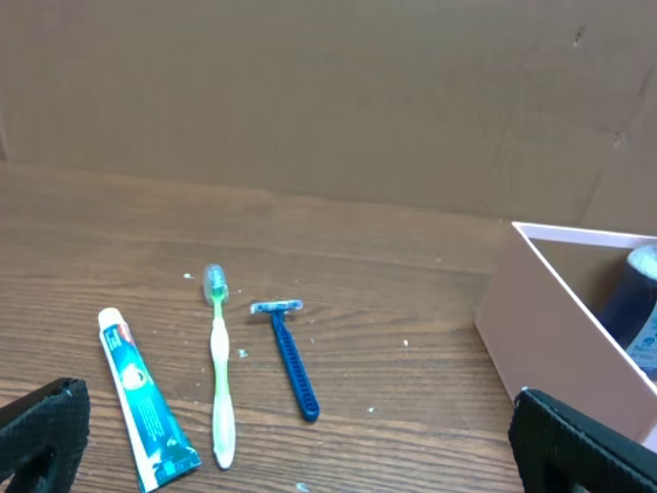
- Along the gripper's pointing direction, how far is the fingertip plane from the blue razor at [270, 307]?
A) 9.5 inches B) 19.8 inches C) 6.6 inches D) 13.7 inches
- A) 9.5 inches
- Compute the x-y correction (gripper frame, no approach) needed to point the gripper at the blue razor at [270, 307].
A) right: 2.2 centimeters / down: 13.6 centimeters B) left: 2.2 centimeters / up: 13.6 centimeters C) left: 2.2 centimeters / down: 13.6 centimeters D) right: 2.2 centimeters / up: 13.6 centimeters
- C) left: 2.2 centimeters / down: 13.6 centimeters
